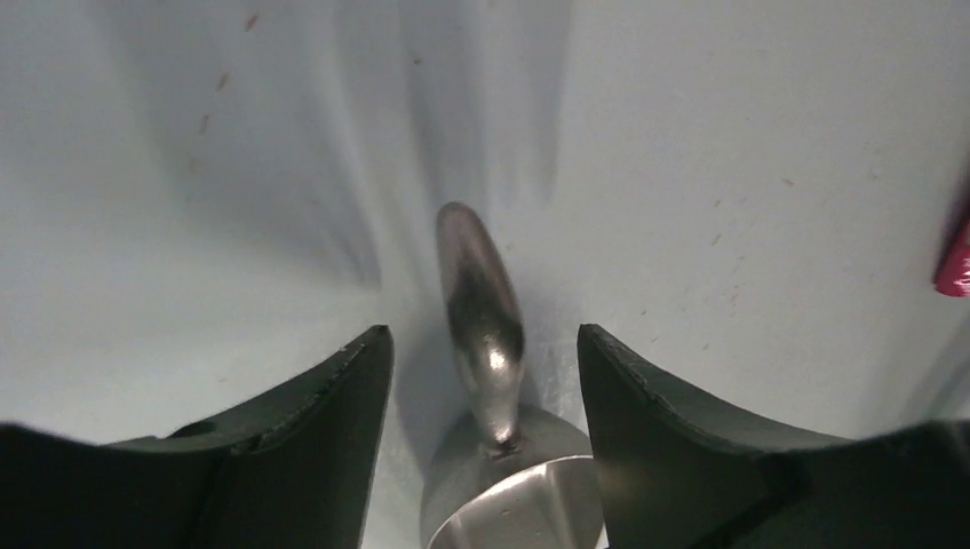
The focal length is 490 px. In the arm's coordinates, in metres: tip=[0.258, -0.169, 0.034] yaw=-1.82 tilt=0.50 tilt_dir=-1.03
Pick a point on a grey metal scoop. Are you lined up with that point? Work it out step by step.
Grey metal scoop: at (530, 443)
Where the gripper would land: (457, 295)
Error right in the picture ≈ 0.023 m
Error up in the picture ≈ -0.066 m
Picture right, in the arm's axes = (cos(yaw), sin(yaw)) = (cos(-1.82), sin(-1.82)) = (-0.247, -0.969)
Picture up, in the arm's axes = (-sin(yaw), cos(yaw)) = (0.969, -0.247)
Move = error right × picture right + error up × picture up = 0.023 × (-0.247, -0.969) + (-0.066) × (0.969, -0.247) = (-0.070, -0.006) m
Goal = tip + move = (0.258, -0.169) + (-0.070, -0.006) = (0.188, -0.175) m
Length of the move = √((-0.070)² + (-0.006)²) = 0.070 m
Lined up (within 0.02 m)? 0.070 ≥ 0.02, so no
